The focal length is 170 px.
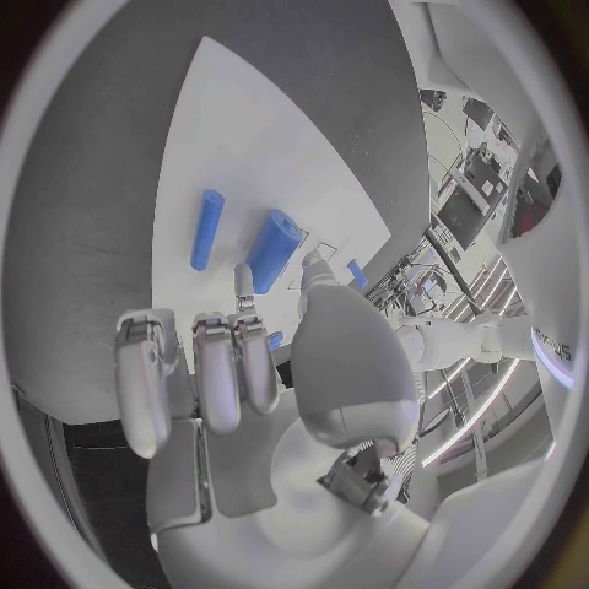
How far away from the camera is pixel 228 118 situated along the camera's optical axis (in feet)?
0.24

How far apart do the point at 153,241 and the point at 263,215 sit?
90 mm

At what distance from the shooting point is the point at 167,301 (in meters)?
0.14

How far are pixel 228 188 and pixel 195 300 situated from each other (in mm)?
105

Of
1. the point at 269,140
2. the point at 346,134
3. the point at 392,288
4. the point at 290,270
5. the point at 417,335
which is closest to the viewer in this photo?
the point at 269,140

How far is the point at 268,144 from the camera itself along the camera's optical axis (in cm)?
9.5

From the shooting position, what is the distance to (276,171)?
0.368 feet

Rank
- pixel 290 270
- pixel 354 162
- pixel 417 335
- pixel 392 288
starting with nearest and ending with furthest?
pixel 354 162, pixel 290 270, pixel 417 335, pixel 392 288

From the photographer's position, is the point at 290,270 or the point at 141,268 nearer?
the point at 141,268

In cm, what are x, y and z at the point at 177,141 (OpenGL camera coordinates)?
(-6.4, 7.0, -6.6)

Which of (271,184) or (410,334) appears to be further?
(410,334)

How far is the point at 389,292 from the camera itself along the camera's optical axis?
28.72 inches

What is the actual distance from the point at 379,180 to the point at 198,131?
0.21m

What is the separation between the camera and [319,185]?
0.460 feet

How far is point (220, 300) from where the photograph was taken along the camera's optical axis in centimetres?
18.5

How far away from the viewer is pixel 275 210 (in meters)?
0.13

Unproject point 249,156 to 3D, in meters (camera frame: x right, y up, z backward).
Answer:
(-0.027, 0.075, -0.095)

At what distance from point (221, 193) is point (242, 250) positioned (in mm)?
54

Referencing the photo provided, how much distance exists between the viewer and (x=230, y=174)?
0.319ft

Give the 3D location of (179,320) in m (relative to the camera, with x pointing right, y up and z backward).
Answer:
(-0.128, -0.025, -0.169)

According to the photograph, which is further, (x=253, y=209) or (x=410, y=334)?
(x=410, y=334)

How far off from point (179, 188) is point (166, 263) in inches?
2.16

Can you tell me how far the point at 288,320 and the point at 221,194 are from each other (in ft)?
0.90
